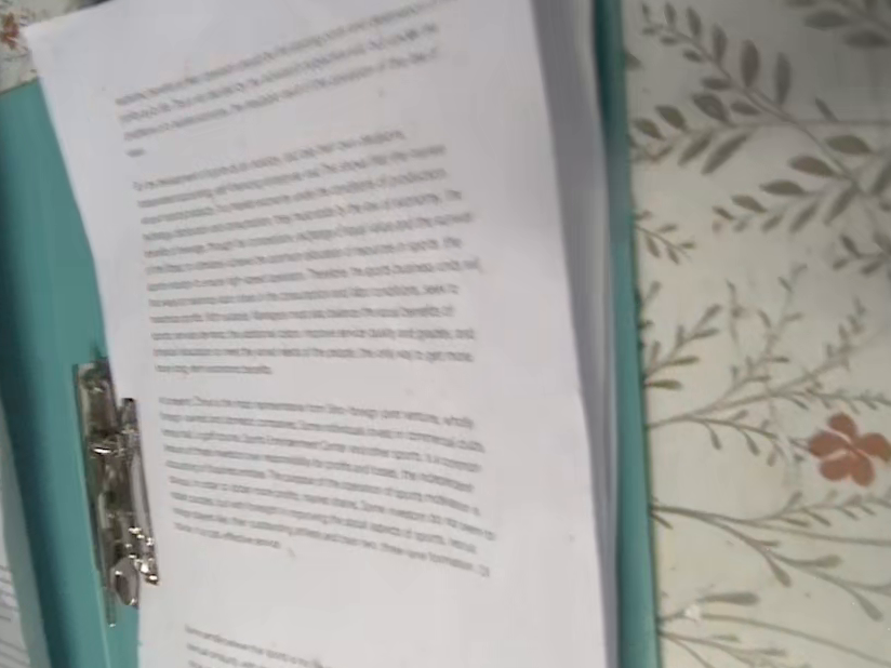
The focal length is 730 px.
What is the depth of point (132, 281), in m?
0.268
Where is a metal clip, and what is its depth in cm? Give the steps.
Position in the image: (117, 486)
Edge pixels: (100, 361), (132, 607)
Size in pixels = √((132 - 100)² + (607 - 361)²) = 248 px
Physical size ≈ 9.5 cm
Distance from the camera = focal length · physical size / size in pixels = 730 · 9.5 / 248 = 28.0 cm
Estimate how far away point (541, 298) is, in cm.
17.8
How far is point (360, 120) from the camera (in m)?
0.203
